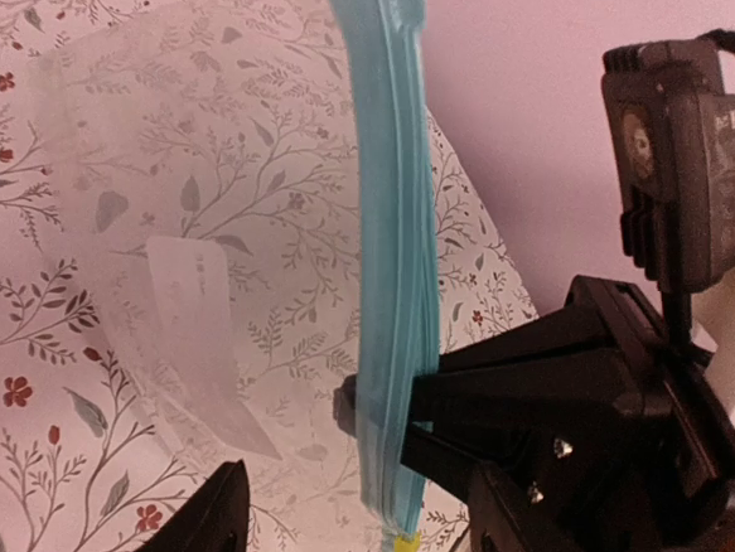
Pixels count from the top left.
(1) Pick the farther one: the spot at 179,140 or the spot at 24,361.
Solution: the spot at 179,140
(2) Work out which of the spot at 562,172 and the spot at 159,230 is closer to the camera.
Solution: the spot at 159,230
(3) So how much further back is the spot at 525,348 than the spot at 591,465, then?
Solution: 0.9 inches
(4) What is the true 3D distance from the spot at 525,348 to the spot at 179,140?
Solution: 10.7 inches
